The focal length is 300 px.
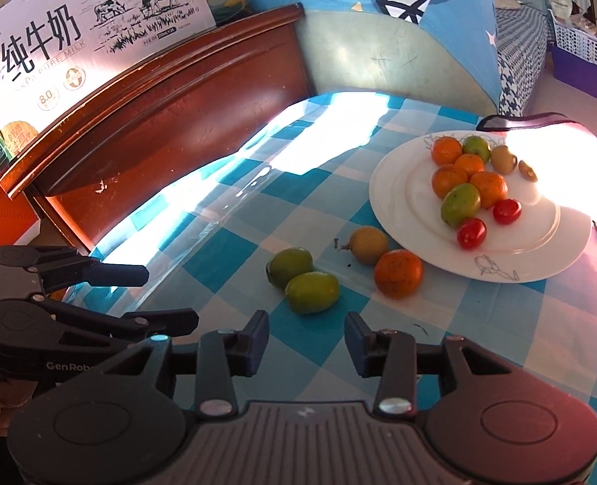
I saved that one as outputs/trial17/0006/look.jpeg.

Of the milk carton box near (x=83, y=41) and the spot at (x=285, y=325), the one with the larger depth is the milk carton box near (x=83, y=41).
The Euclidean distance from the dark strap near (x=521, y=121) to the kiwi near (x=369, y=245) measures 10.5in.
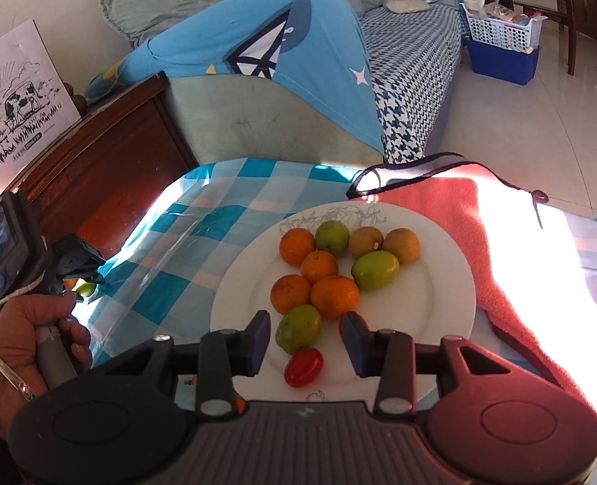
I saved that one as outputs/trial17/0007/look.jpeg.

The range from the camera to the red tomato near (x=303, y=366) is 7.1in.
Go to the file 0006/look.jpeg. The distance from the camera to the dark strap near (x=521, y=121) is 10.6in.
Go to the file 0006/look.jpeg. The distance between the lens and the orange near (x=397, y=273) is 7.1in.
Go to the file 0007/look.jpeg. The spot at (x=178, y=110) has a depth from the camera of 16.7in.
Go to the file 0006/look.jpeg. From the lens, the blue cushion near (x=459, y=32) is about 10.6in away.
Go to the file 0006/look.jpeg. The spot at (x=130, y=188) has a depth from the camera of 13.2in.
